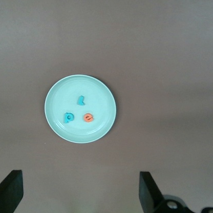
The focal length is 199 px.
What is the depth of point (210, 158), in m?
0.591
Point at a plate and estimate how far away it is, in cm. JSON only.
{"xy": [100, 95], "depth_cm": 55.4}
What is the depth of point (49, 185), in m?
0.651
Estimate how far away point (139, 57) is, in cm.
52.6
